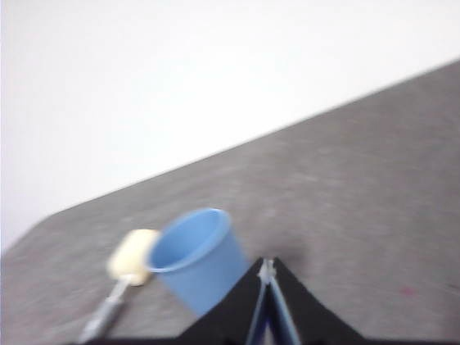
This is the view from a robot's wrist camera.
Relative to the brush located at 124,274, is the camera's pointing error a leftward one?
No
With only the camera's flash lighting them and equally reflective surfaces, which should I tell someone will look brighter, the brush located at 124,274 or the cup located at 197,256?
The cup
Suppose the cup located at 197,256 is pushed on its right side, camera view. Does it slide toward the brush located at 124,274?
Yes
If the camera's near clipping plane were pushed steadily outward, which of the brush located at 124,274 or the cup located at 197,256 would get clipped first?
The cup
